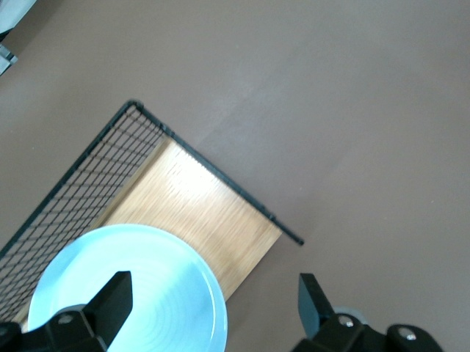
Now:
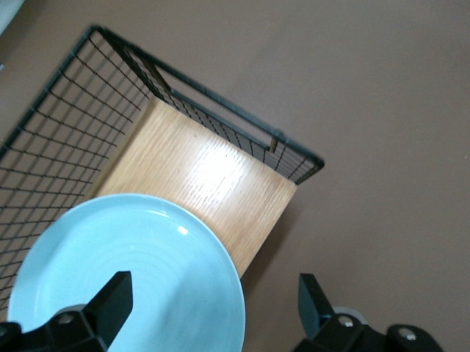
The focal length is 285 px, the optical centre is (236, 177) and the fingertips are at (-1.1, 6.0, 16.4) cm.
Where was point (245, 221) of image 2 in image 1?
[235, 255]
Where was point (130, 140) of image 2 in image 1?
[143, 172]
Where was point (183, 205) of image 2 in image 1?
[182, 237]
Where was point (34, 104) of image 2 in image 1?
[75, 165]
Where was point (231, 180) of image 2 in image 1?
[227, 219]
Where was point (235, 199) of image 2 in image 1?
[228, 236]
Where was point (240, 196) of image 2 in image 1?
[233, 234]
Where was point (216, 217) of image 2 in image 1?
[210, 249]
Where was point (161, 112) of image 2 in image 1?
[173, 149]
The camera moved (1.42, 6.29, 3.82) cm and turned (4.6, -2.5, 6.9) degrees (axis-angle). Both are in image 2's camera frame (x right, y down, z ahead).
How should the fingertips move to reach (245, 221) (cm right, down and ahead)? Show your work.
In image 1: (235, 255)
Lens distortion: small
With the camera's turn undone = (235, 255) rotated by (-4.6, 2.5, -6.9) degrees = (259, 279)
Disparity in y = 279 - 221 = 58 px
Pixels from centre = 279 - 177 = 102 px
Depth = (focal length * move down - pixels from centre * move ahead) / disparity = (285 * 6.29 - 102 * 3.82) / 58 = (1792.65 - 389.64) / 58 = 1403.01 / 58 = 24.2 cm
Right of the camera = (x - centre x) * depth / focal length = (245 - 236) * 24.2 / 285 = 0.8 cm
Down from the camera = (y - centre y) * depth / focal length = (221 - 177) * 24.2 / 285 = 3.7 cm
Offset = (right, down, depth) - fingertips = (0.8, 3.7, 24.2) - (-1.1, 6.0, 16.4) = (1.9, -2.3, 7.8) cm
Between the fingers? no
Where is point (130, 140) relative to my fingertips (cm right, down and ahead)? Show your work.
In image 1: (143, 172)
Lens distortion: small
With the camera's turn undone = (143, 172) rotated by (-4.6, 2.5, -6.9) degrees = (158, 205)
Disparity in y = 205 - 140 = 65 px
Pixels from centre = 205 - 177 = 28 px
Depth = (focal length * move down - pixels from centre * move ahead) / disparity = (285 * 6.29 - 28 * 3.82) / 65 = (1792.65 - 106.96) / 65 = 1685.69 / 65 = 25.9 cm
Right of the camera = (x - centre x) * depth / focal length = (130 - 236) * 25.9 / 285 = -9.6 cm
Down from the camera = (y - centre y) * depth / focal length = (140 - 177) * 25.9 / 285 = -3.4 cm
Offset = (right, down, depth) - fingertips = (-9.6, -3.4, 25.9) - (-1.1, 6.0, 16.4) = (-8.5, -9.4, 9.5) cm
Between the fingers? no
